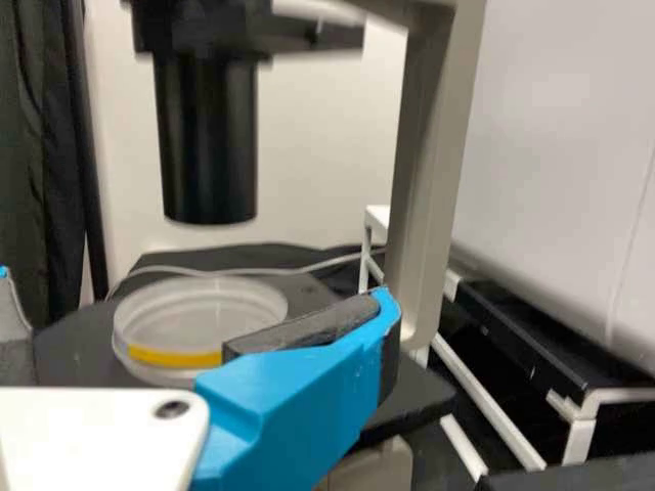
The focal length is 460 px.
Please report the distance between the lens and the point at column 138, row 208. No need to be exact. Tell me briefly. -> 93 centimeters, roughly.
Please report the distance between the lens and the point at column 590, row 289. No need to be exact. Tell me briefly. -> 28 centimeters, roughly.
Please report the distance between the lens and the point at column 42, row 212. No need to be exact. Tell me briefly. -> 84 centimeters, roughly.
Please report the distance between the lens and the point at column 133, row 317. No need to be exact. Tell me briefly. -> 23 centimeters, roughly.
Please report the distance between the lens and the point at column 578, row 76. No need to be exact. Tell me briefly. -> 29 centimeters, roughly.
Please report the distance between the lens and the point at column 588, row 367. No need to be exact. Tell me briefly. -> 29 centimeters, roughly.
